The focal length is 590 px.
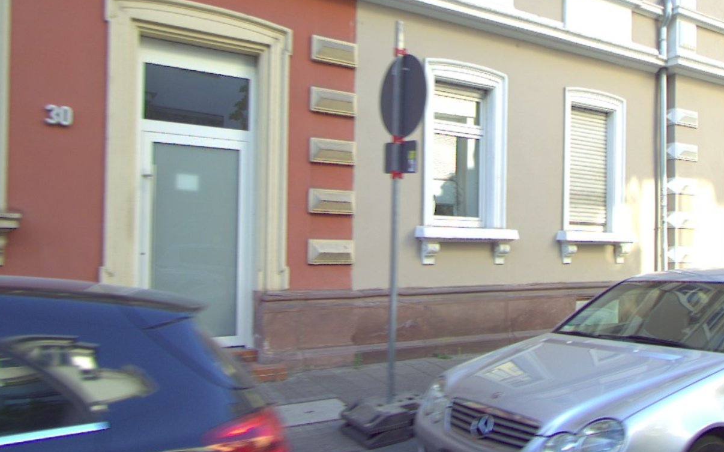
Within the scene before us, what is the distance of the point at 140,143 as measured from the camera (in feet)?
19.6

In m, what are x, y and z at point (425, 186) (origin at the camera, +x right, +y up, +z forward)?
(0.80, 0.47, 7.26)

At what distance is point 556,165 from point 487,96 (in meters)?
1.43

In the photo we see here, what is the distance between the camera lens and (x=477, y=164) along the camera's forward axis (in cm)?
787

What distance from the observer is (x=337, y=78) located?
6.70 meters

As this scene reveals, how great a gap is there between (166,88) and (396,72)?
516 cm

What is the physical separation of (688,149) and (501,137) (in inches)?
148

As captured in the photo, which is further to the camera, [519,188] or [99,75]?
[519,188]

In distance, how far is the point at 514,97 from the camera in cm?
789

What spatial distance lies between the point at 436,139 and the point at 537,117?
4.72ft

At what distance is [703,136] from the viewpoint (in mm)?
9656

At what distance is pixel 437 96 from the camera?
8290 mm

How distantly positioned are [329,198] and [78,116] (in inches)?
99.6

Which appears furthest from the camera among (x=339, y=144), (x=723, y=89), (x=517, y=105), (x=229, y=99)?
(x=723, y=89)

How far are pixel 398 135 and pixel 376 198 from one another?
2.56 meters

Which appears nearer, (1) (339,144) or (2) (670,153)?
(1) (339,144)

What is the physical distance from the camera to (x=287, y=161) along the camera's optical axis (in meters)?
6.40

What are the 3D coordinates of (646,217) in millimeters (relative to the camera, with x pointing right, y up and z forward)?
(4559, 132, 9242)

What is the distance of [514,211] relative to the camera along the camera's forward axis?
7.93 meters

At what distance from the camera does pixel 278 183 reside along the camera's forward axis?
20.7ft

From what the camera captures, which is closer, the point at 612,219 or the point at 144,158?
the point at 144,158

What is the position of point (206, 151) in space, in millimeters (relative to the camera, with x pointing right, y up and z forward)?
(-1606, 746, 6266)

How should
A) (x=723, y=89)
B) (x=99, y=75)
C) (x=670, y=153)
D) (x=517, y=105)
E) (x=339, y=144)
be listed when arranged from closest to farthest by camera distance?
(x=99, y=75) < (x=339, y=144) < (x=517, y=105) < (x=670, y=153) < (x=723, y=89)
